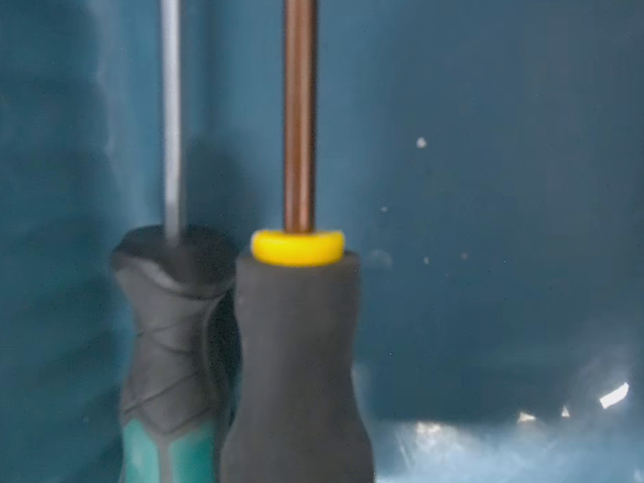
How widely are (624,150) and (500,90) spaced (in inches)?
0.94

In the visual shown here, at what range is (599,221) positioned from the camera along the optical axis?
0.296 ft

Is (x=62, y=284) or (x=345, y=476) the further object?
(x=62, y=284)

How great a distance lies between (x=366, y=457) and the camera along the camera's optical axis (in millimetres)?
71

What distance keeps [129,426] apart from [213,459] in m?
0.021

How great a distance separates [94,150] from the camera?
110 millimetres

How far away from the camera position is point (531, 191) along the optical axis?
92 millimetres

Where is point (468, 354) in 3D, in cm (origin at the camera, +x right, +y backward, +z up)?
(3.3, -10.4, -2.4)

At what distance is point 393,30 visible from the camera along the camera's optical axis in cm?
9.2

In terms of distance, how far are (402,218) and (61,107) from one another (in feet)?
0.268

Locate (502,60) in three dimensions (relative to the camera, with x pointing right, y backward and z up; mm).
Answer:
(33, -88, 31)

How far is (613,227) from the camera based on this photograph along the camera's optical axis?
0.295ft

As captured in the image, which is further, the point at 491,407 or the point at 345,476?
the point at 491,407

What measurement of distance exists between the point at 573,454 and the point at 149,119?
0.121m

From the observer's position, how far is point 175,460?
0.103 metres

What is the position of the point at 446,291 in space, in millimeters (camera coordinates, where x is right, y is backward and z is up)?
(27, -102, -11)

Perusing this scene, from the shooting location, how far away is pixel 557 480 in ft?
0.345

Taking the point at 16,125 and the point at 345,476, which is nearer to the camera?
the point at 345,476

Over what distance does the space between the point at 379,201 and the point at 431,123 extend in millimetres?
18

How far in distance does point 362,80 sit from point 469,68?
21 millimetres

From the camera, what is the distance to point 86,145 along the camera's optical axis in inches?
4.31
